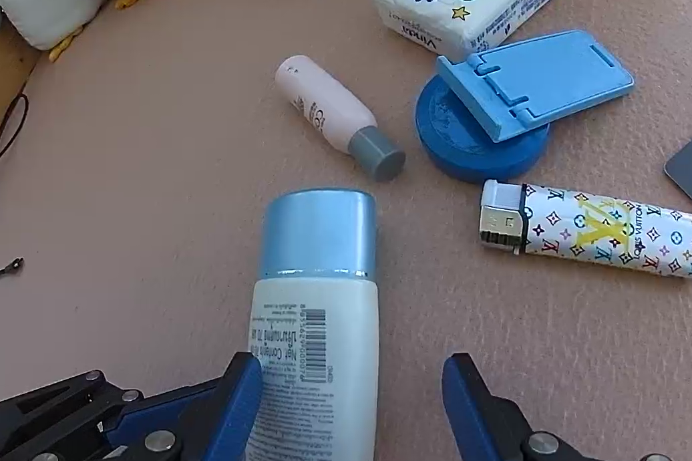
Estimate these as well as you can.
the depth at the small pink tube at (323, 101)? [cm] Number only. 15.3
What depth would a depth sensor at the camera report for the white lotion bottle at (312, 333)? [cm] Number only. 11.9
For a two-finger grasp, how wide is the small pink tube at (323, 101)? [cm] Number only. 1.9
